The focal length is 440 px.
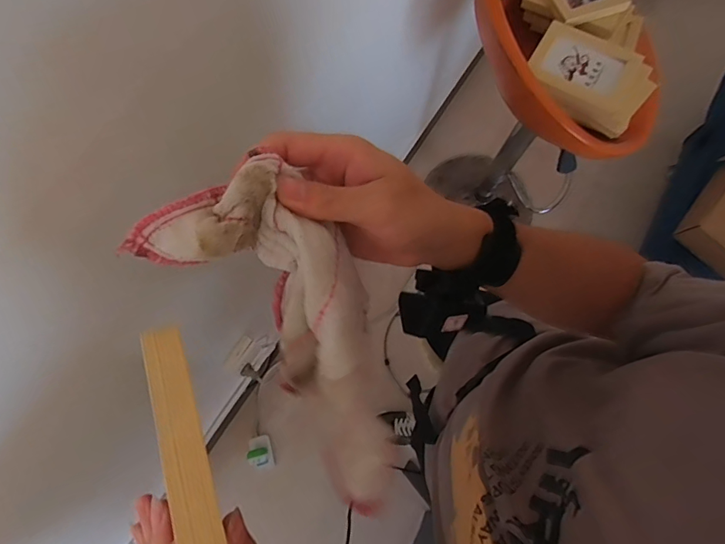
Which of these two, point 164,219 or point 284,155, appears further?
point 284,155

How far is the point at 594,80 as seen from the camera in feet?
2.37

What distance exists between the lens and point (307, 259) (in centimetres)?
22.0

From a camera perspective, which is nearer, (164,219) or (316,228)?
(164,219)

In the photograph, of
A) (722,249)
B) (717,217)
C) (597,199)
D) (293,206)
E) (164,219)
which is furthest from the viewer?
(597,199)

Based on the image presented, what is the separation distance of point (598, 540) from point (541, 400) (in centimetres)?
11.9

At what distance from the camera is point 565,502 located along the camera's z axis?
9.59 inches

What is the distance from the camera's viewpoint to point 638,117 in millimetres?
771

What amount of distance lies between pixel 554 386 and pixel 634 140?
65.3cm

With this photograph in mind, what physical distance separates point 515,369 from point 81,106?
0.84 m

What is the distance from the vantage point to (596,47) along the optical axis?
29.22 inches

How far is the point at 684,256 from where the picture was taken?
4.017 feet

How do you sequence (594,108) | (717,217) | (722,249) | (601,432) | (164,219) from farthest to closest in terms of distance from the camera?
(717,217), (722,249), (594,108), (601,432), (164,219)

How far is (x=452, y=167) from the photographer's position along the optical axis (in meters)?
1.54

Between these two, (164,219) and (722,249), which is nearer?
(164,219)

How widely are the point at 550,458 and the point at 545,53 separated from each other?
668 millimetres

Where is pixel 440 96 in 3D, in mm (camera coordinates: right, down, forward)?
(242, -547, 1378)

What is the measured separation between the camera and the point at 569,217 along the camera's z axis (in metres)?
1.49

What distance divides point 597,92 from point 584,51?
3.19 inches

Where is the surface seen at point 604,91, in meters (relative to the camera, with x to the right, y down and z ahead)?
(0.392, -0.293, 0.718)

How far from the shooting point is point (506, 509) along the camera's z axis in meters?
0.27

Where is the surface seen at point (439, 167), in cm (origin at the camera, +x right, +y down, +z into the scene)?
(26.9, -36.5, 155.2)

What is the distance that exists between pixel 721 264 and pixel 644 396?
3.335ft
